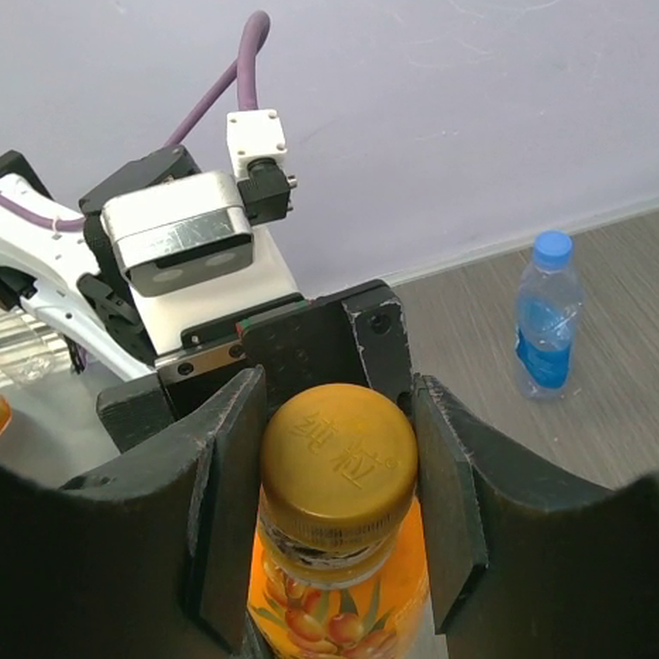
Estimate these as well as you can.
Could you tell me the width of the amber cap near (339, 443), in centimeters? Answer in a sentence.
The span of the amber cap near (339, 443) from edge to edge is 3.5 cm.
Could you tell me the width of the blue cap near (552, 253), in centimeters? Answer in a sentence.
The span of the blue cap near (552, 253) from edge to edge is 3.2 cm.
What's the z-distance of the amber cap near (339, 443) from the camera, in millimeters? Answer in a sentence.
From where the picture was taken, the amber cap near (339, 443) is about 127 mm away.
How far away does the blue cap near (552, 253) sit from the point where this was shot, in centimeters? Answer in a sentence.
The z-distance from the camera to the blue cap near (552, 253) is 47.5 cm.
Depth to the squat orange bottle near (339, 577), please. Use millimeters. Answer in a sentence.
The squat orange bottle near (339, 577) sits 141 mm from the camera.
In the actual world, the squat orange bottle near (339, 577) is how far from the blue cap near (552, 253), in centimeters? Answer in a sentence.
The 3D distance between the squat orange bottle near (339, 577) and the blue cap near (552, 253) comes to 39.8 cm.
